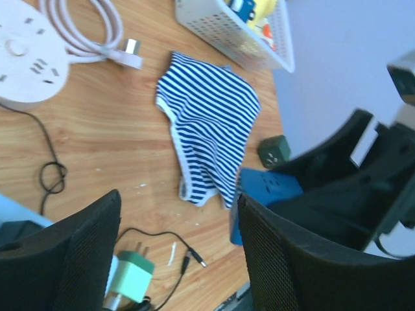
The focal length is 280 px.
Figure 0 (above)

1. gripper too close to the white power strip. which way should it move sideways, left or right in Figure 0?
right
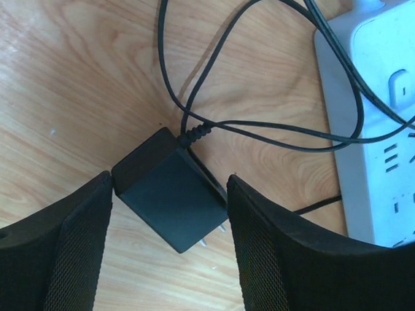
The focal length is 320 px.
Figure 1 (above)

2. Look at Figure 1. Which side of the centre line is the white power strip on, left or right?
right
